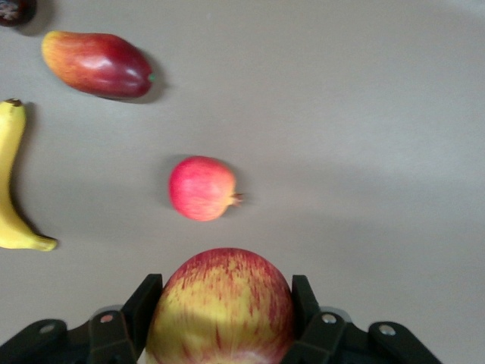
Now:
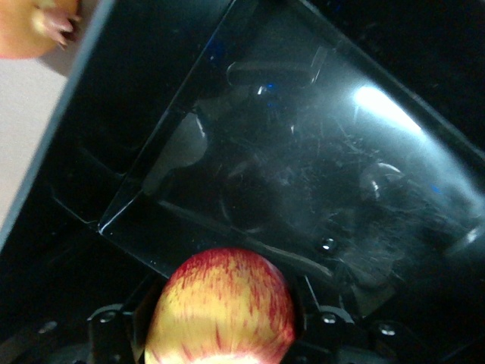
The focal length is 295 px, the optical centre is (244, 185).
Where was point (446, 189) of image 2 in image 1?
[407, 220]
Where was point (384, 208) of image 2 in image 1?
[383, 237]
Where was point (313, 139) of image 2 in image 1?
[341, 214]
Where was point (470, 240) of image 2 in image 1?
[426, 240]
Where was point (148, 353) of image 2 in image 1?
moved
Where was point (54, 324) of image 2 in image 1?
on the gripper
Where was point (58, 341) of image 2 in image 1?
on the gripper
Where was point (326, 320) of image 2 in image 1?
on the gripper
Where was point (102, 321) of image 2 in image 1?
on the gripper
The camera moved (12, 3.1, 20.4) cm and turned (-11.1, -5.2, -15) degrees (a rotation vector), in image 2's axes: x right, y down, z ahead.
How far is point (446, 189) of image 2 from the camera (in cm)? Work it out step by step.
In image 1: (407, 220)
Lens distortion: small
Without the rotation = (407, 220) rotated by (11.1, 5.2, 15) degrees = (432, 210)
Parallax in y = 210 - 189 = 21 px
Pixels from centre = 210 - 185 = 25 px
Depth = (focal length * move down - pixels from centre * move ahead) / parallax = (295 * 3.1 - 25 * 20.4) / 21 = (914.5 - 510) / 21 = 404.5 / 21 = 19.3 cm
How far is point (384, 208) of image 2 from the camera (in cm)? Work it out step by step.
In image 1: (383, 237)
Lens distortion: small
Without the rotation = (383, 237) rotated by (11.1, 5.2, 15) degrees = (401, 219)
Parallax in x = 401 - 384 = 17 px
Pixels from centre = 401 - 244 = 157 px
Depth = (focal length * move right - pixels from centre * move ahead) / parallax = (295 * 12 - 157 * 20.4) / 17 = (3540 - 3202.8) / 17 = 337.2 / 17 = 19.8 cm
